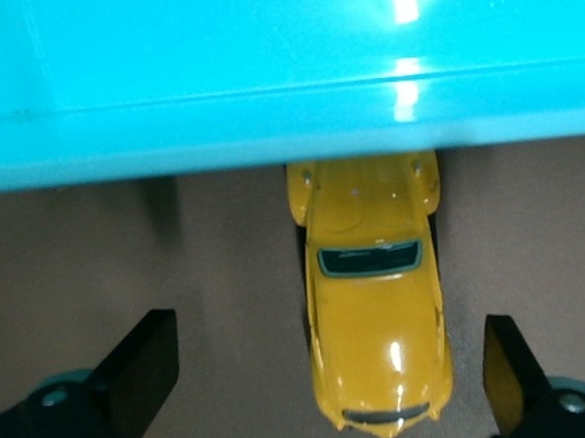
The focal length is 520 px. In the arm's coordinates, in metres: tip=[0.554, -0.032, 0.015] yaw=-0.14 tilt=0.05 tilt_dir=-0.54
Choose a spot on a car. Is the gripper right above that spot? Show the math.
Car: pixel (374, 328)
Spot straight below the gripper: (332, 343)
Error right in the image ≈ 0.014 m
Error up in the image ≈ 0.011 m
Image right, in the arm's axes = (cos(yaw), sin(yaw)) = (cos(-0.14), sin(-0.14)) = (0.990, -0.140)
Image up, in the arm's axes = (-sin(yaw), cos(yaw)) = (0.140, 0.990)
Move = error right × image right + error up × image up = 0.014 × (0.990, -0.140) + 0.011 × (0.140, 0.990) = (0.015, 0.009) m
New position = tip + move = (0.554, -0.032) + (0.015, 0.009) = (0.569, -0.023) m
Length of the move = √(0.015² + 0.009²) = 0.017 m
Lined up (within 0.02 m)? 0.017 < 0.02, so yes
